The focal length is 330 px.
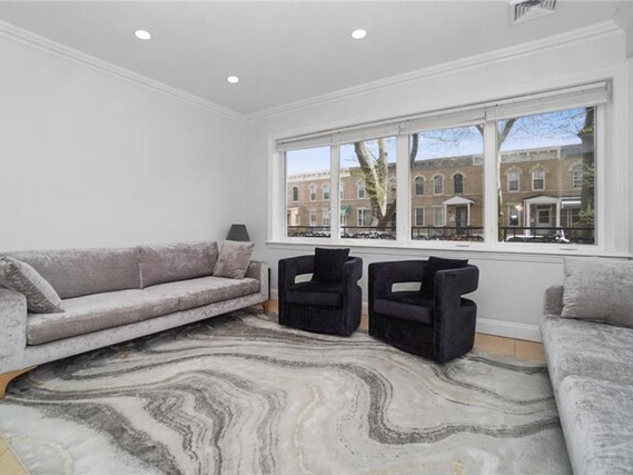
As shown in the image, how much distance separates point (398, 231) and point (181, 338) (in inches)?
103

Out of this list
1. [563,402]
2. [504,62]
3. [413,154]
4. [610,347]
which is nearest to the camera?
[563,402]

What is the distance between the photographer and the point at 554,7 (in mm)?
2555

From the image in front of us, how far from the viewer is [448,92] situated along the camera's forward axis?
3.48 meters

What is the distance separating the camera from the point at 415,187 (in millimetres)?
3888

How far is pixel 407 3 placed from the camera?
249 cm

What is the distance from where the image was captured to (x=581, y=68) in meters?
2.93

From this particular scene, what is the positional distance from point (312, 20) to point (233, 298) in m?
2.69

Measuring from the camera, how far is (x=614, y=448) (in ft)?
3.42

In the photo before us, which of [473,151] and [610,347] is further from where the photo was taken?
[473,151]

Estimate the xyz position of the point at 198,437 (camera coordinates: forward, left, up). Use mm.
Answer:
(1625, 597, -1008)

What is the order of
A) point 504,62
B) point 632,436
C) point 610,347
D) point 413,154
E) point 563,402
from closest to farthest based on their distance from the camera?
point 632,436, point 563,402, point 610,347, point 504,62, point 413,154

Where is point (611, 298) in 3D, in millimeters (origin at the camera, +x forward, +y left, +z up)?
(2158, -1844, -384)

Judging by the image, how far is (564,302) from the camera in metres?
2.34

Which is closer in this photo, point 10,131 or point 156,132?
point 10,131

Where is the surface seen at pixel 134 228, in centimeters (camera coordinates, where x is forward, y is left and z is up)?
(356, 204, 10)

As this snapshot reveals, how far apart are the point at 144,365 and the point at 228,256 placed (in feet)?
5.36

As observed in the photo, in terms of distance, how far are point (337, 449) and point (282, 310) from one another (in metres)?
1.90

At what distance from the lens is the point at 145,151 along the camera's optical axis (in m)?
3.65

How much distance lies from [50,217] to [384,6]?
11.0ft

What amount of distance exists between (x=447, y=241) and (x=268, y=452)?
2.87 meters

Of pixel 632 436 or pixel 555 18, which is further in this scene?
pixel 555 18

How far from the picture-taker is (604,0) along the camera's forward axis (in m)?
2.51
